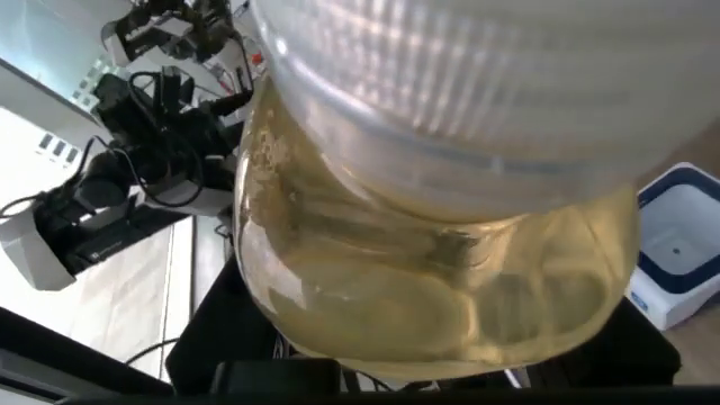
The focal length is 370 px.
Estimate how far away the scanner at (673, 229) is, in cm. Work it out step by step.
Actual span ≈ 14.0 cm
Opposite edges: (673, 165), (673, 325)
Apparent span = 325 − 165 = 160 px
Distance from the camera = focal length × actual span ÷ apparent span = 370 × 14.0 ÷ 160 = 32.4 cm
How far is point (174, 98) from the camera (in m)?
0.536
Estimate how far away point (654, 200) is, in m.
0.328
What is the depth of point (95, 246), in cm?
58.7
